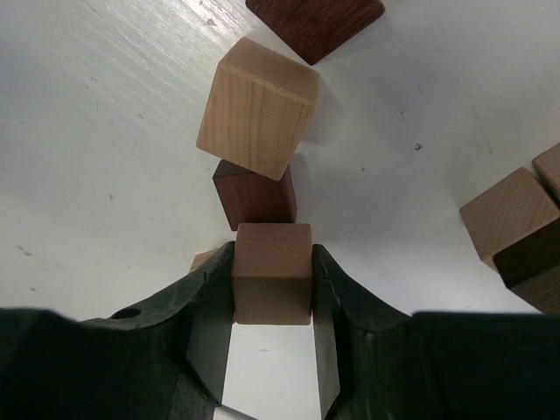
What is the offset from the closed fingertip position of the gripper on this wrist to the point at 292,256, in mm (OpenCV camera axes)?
(7, 0, -17)

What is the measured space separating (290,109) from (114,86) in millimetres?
76

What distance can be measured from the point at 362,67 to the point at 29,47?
0.122 m

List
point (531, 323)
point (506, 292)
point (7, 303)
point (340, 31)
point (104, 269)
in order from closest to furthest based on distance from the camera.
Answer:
point (531, 323) < point (340, 31) < point (506, 292) < point (104, 269) < point (7, 303)

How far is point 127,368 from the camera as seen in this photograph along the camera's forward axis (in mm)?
52

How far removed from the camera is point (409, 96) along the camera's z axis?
0.122 meters

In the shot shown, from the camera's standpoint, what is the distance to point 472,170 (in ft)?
0.452

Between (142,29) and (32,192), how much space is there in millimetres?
109

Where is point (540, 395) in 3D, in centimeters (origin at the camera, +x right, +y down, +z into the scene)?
(2.1, 1.6, 2.9)

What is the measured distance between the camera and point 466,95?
0.393 feet

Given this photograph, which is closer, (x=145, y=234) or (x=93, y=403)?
(x=93, y=403)

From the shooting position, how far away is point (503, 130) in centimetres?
12.6

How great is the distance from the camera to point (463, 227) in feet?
0.513

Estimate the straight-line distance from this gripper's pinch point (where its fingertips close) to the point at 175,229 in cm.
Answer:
5.9

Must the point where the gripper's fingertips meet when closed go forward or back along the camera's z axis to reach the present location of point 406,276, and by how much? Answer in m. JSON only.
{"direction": "forward", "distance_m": 0.032}

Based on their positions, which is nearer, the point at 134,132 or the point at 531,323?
the point at 531,323

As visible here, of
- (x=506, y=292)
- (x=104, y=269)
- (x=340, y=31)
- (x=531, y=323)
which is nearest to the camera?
(x=531, y=323)

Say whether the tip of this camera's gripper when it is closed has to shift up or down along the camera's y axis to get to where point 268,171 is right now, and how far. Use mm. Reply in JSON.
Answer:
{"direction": "up", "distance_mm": 31}

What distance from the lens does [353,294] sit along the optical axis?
89mm

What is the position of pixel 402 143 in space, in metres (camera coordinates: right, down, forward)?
(0.045, -0.025, 0.134)

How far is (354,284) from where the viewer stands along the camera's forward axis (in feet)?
0.320

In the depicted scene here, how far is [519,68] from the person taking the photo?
0.112 m

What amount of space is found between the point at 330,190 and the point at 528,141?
77mm

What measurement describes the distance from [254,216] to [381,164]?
2.26 inches

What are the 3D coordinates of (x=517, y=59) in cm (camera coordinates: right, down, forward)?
(7.5, -4.9, 11.1)

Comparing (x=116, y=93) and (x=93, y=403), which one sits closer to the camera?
(x=93, y=403)

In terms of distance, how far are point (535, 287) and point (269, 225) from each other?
0.319ft
